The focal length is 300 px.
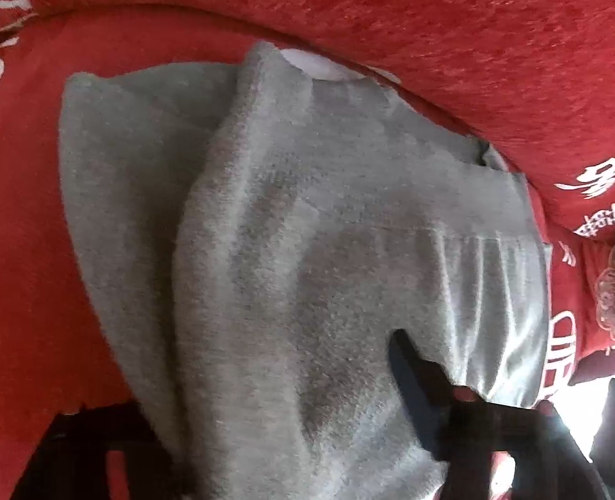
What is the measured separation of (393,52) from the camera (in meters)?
0.14

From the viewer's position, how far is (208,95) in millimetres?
120

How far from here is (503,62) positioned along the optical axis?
0.12 metres

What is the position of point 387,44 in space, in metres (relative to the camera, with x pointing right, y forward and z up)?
(0.045, 0.137, 0.116)

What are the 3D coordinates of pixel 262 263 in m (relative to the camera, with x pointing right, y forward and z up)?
(-0.016, 0.108, -0.005)

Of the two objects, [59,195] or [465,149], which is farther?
[465,149]

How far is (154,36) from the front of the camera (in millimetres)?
118

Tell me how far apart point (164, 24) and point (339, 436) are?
222 mm

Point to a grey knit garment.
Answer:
(307, 239)

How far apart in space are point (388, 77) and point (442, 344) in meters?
0.18

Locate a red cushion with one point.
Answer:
[4, 288]

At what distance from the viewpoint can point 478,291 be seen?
179mm

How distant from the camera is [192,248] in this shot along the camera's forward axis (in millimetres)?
93

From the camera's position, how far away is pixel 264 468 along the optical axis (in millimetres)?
82

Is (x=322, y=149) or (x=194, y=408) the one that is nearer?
(x=194, y=408)

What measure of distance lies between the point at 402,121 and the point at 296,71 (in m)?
0.09

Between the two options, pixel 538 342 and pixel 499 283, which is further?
pixel 538 342

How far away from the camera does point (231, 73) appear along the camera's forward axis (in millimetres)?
126

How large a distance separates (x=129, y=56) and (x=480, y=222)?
0.833 feet
